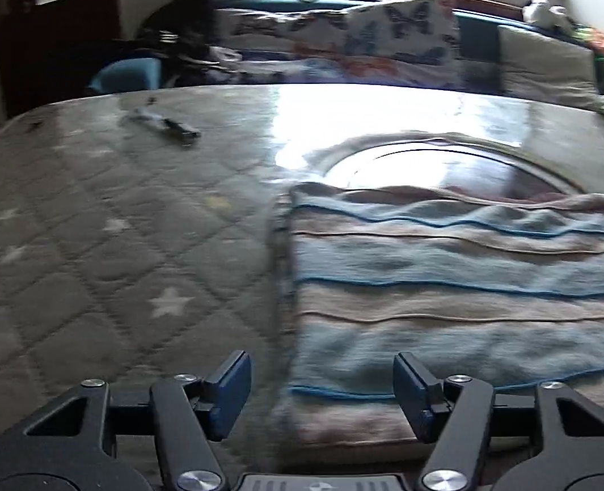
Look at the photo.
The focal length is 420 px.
Which of pixel <309, 147> and pixel <497, 373> is at the front, depth-wise? Answer in a sentence.
Answer:
Out of pixel <309, 147> and pixel <497, 373>, closest to the camera is pixel <497, 373>.
Tell me whether pixel <271, 231> is closer to the camera than pixel <98, 431>. Return a boolean.
Answer:
False
Find the depth of pixel <75, 75>. Measure in millimetres. Answer in a sentence.
Answer:
The distance between the camera and pixel <75, 75> comes out to 2052 mm.
What depth would a depth sensor at the camera report for pixel <460, 162>? Measure in millimetres. Answer in a sentence.
Answer:
Pixel <460, 162> lies at roughly 396 mm from the camera.
